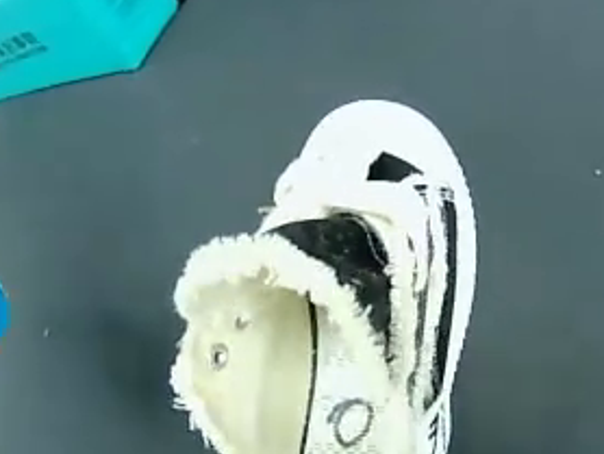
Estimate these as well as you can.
In camera coordinates, the spot at pixel [133, 53] has a depth of thirty-eight centimetres.
The spot at pixel [570, 409] is at a depth of nineteen centimetres.
Along the camera's viewing axis, the spot at pixel [294, 413] is twenty centimetres out.
Out of the spot at pixel [87, 318] and the spot at pixel [505, 370], the one further from the camera is the spot at pixel [87, 318].
The spot at pixel [203, 35] is farther from the camera than the spot at pixel [552, 172] by fourteen centimetres.
The spot at pixel [570, 409] lies at a distance from the spot at pixel [87, 318] of about thirty-two centimetres.
The spot at pixel [552, 172] and the spot at pixel [505, 370] are twelve centimetres apart.
